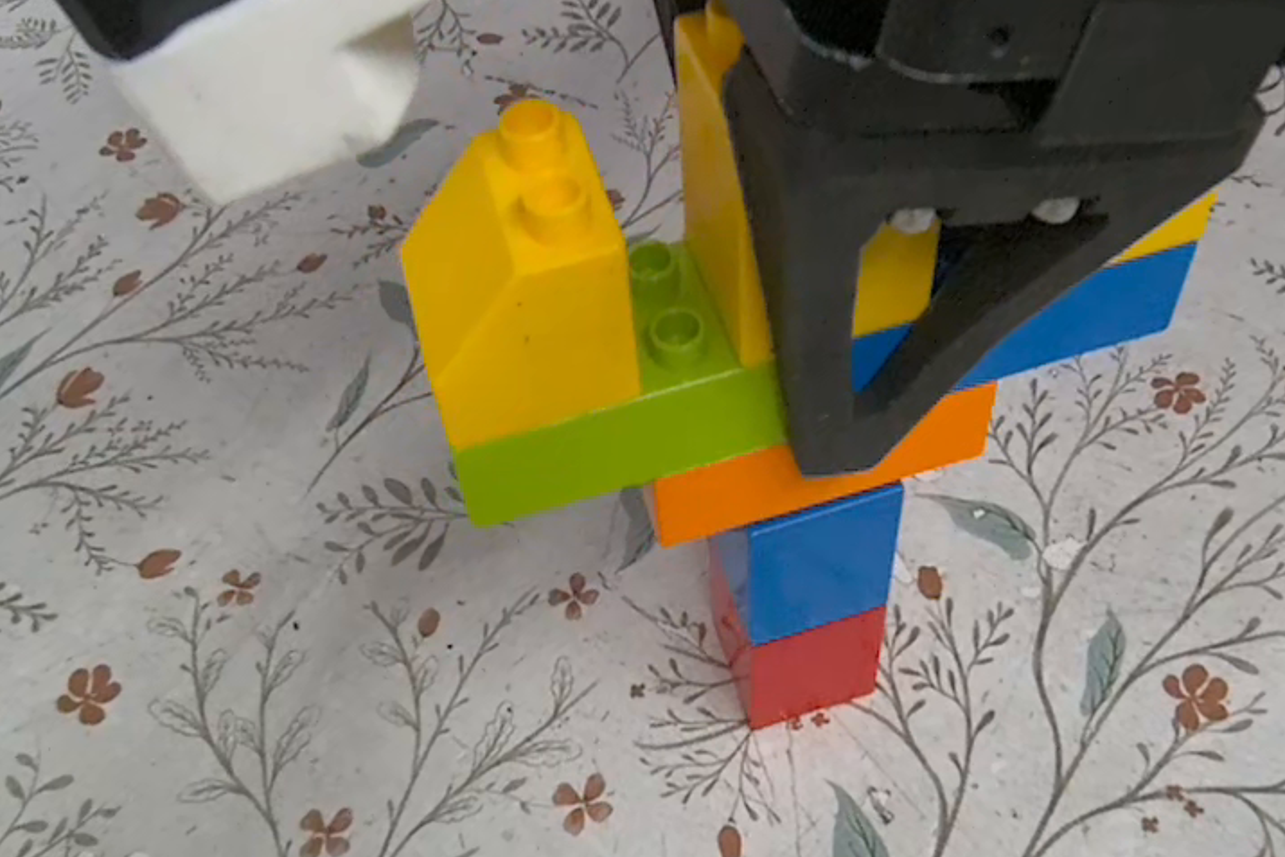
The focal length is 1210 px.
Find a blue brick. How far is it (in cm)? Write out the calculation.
Location: (809, 565)
Endpoints: (733, 592), (895, 545)
Size in pixels = √((895 − 733)² + (592 − 545)²) = 169 px
Actual size ≈ 3.3 cm
Depth = focal length × actual size / size in pixels = 1210 × 3.3 / 169 = 23.6 cm
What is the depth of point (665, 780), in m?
0.283
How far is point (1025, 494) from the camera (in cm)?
31.1
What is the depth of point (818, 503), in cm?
22.0
